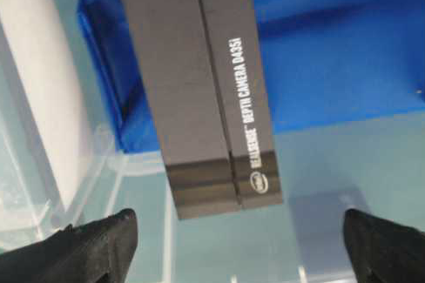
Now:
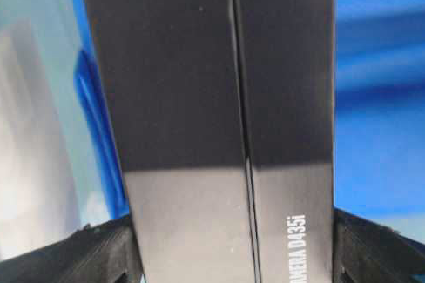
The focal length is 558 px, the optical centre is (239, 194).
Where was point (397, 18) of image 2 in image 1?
out of view
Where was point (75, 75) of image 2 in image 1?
[77, 15]
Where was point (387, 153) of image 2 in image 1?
[324, 69]
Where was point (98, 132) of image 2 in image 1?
[97, 61]
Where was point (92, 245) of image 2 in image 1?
on the gripper
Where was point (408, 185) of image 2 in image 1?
[343, 95]
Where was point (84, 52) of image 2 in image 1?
[82, 0]
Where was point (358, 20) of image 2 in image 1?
out of view
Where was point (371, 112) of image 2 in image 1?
[306, 36]
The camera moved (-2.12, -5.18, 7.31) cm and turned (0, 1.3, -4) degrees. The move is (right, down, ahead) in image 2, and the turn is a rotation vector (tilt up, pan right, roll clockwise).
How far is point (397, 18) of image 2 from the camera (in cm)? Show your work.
Match in image 1: out of view, so can't triangulate
Depth ≈ 22.4 cm
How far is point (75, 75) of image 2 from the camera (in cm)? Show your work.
Match in image 1: (77, 15)
Lens distortion: small
Corrected for the turn = (77, 15) rotated by (0, -1.3, 4) degrees = (76, 2)
Disparity in y = 2 − 75 = -73 px
Pixels from centre = 2 − 194 = -192 px
Depth = (focal length × move down − pixels from centre × move ahead) ÷ disparity = (558 × (-5.18) − (-192) × 7.31) ÷ (-73) = (-2890.44 − (-1403.52)) ÷ (-73) = -1486.92 ÷ (-73) = 20.4 cm
